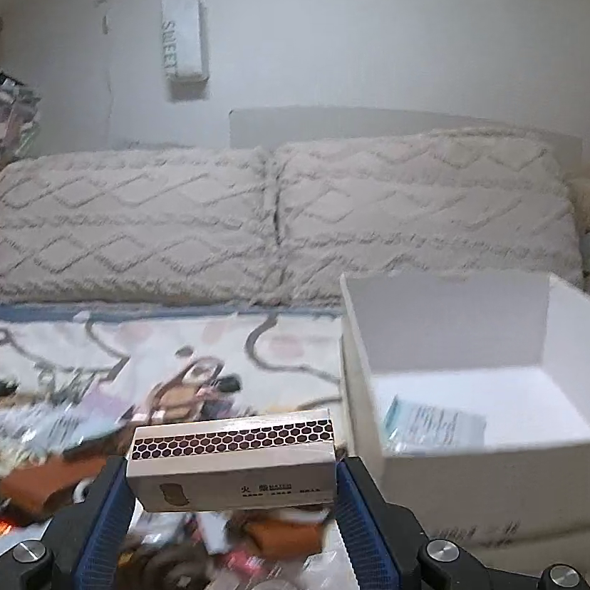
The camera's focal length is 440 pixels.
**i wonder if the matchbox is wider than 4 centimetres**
no

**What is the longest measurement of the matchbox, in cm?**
5.3

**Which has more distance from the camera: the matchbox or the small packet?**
small packet

